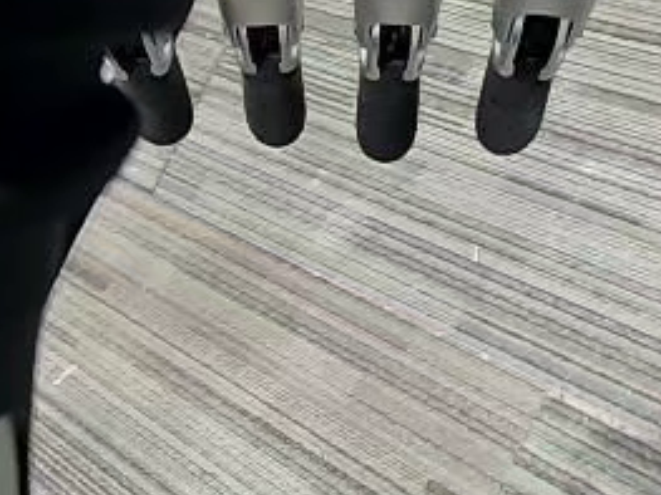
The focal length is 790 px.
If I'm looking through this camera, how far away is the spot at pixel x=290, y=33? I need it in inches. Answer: 6.5 inches.
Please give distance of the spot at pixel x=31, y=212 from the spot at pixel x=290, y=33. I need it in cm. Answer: roughly 11.0 centimeters
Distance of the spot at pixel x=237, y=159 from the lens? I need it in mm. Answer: Estimated at 806 millimeters.
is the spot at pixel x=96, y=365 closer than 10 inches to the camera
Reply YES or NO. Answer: NO
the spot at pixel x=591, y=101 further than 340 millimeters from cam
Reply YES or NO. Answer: YES
